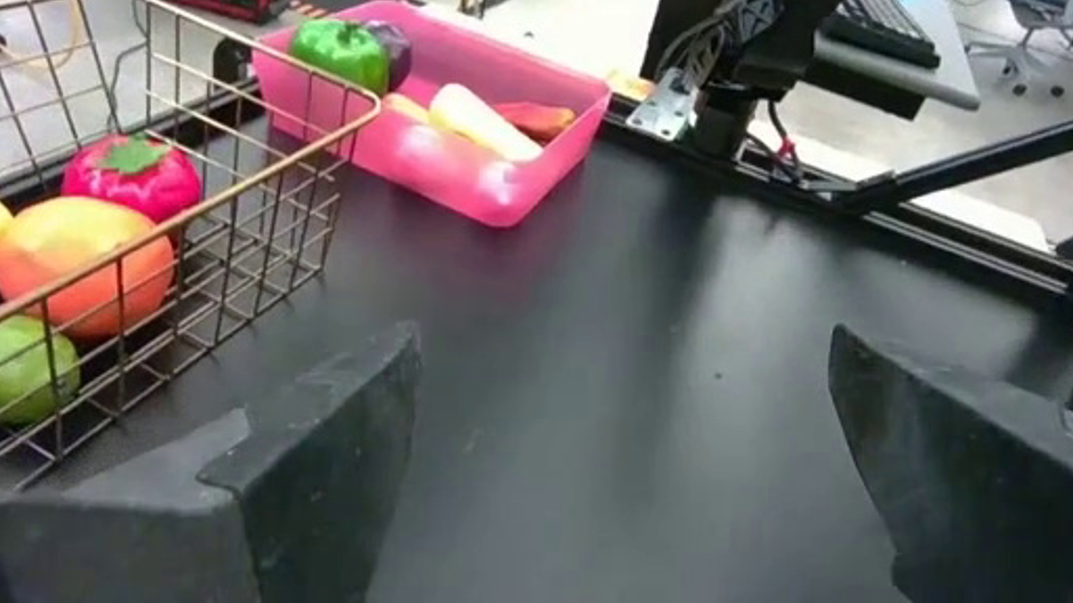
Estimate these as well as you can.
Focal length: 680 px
**Question:** Which side of the frame, left or right, would you cut away to lose the fruit at (67, 229) while keeping the purple eggplant?
**Answer:** Left

**Question:** Sorting the purple eggplant and the fruit at (67, 229) by pixel x in descending order, which comes first, the fruit at (67, 229) or the purple eggplant?
**Answer:** The purple eggplant

**Question:** If the purple eggplant were picked up and set down right beside the fruit at (67, 229), would it have moved mostly away from the camera or toward the camera?
**Answer:** Toward the camera

**Question:** In a depth map coloured red for near and blue for far, would the fruit at (67, 229) be redder than the green pepper at (333, 47)?
**Answer:** Yes

**Question:** If you spun the picture half a turn, which of the fruit at (67, 229) or the purple eggplant would sit lower in the frame?
**Answer:** The purple eggplant

**Question:** In top-left-origin pixel coordinates, is the y of the green pepper at (333, 47) minus the y of the fruit at (67, 229) positive or negative?
**Answer:** Negative

